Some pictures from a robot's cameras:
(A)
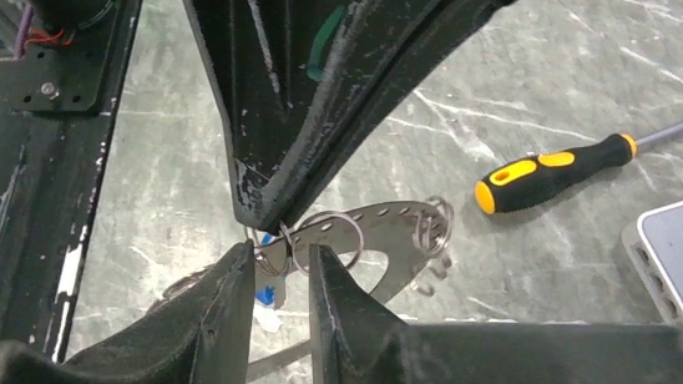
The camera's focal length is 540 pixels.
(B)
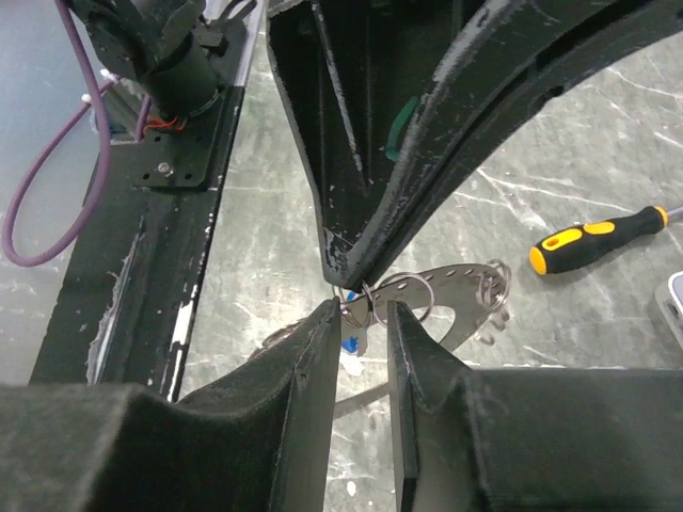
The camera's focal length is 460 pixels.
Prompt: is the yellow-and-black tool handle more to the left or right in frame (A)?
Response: Right

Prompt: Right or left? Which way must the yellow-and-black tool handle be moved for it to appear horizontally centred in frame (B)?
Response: Left

